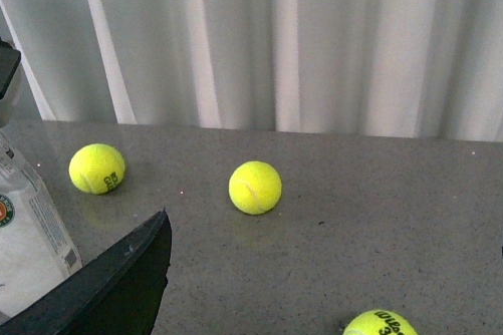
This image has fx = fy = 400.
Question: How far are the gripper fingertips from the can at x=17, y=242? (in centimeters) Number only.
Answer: 29.4

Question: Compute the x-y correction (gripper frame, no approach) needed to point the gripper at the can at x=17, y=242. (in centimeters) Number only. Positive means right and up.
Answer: (-21.6, -14.5)

